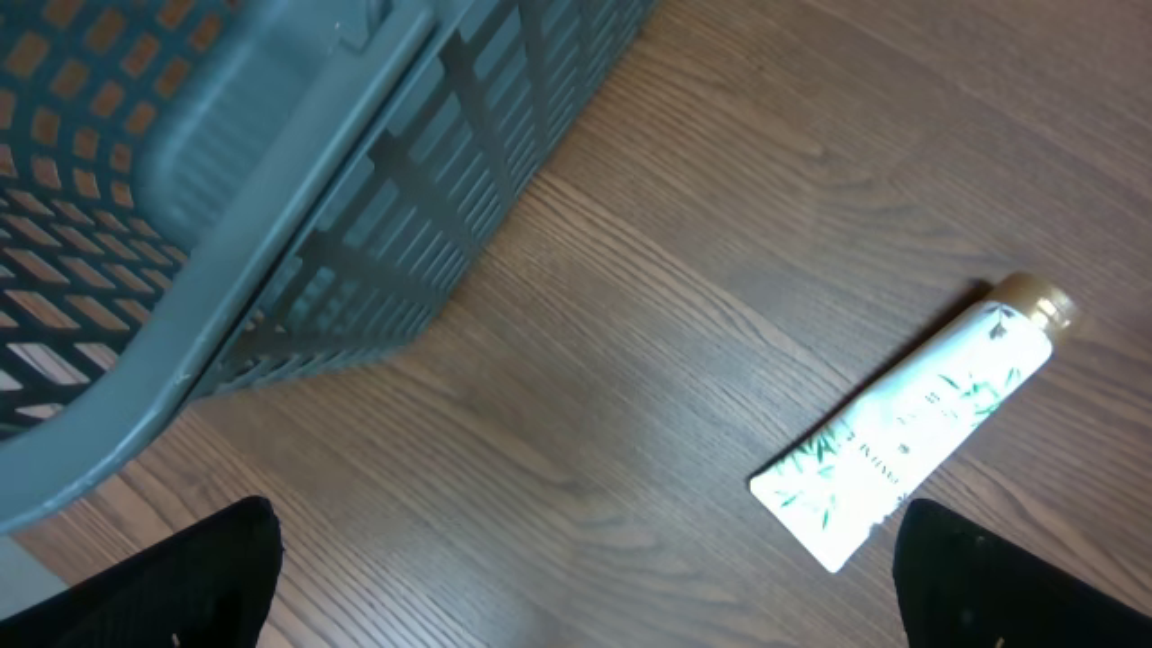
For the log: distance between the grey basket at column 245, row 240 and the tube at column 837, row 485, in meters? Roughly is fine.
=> Roughly 0.35 meters in a straight line.
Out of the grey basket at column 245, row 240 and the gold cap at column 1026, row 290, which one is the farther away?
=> I'd go with the gold cap.
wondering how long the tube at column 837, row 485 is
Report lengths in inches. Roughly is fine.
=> 8 inches or so.
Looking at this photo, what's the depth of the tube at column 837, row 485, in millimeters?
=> 359 millimeters or so.
